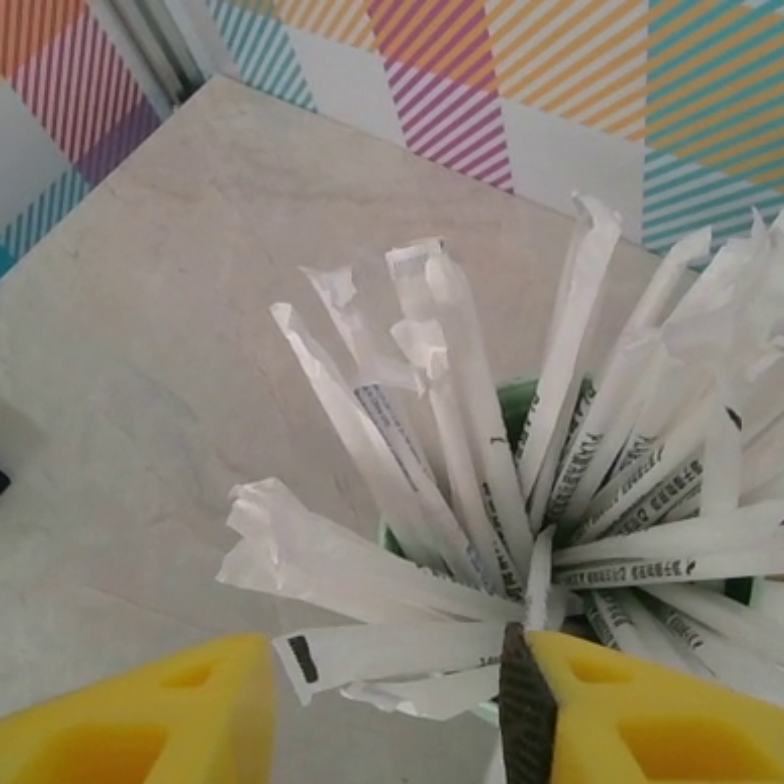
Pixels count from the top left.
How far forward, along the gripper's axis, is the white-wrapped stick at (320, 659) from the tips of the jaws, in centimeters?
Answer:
~5.4 centimeters
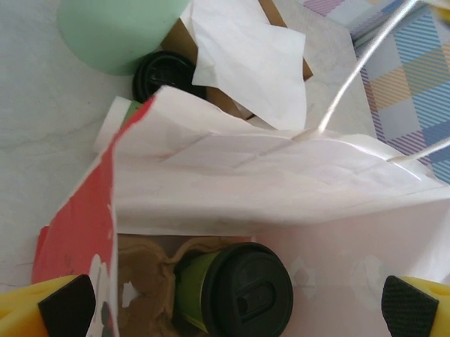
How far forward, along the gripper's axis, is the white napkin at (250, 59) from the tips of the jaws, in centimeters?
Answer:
~39.7 centimeters
